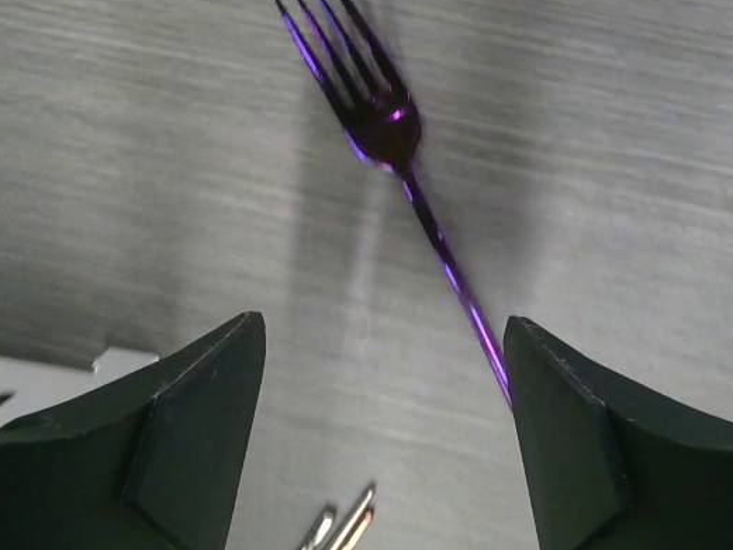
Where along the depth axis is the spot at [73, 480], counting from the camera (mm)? 64
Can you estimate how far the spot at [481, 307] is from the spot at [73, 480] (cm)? 14.3
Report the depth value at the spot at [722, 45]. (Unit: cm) 14.8
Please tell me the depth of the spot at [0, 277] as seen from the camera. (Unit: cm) 21.4
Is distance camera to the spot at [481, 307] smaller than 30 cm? yep
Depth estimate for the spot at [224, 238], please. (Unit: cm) 19.3
